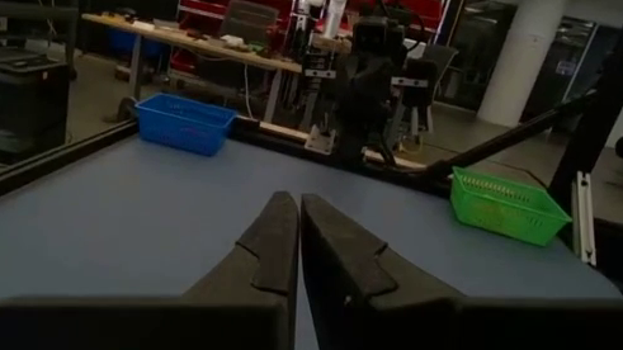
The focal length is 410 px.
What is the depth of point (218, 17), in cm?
375.2
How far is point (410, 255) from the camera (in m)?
0.499
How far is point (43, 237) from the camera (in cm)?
38.1
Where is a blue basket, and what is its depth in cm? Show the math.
Pixel: (183, 124)
Edges: (139, 113), (226, 134)
Apparent size = √((226 − 139)² + (134 − 113)²) = 89 px
True size ≈ 14.2 cm
Distance = focal length × true size ÷ apparent size = 410 × 14.2 ÷ 89 = 65.4 cm
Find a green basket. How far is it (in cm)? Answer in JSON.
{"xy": [510, 208], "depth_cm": 59.9}
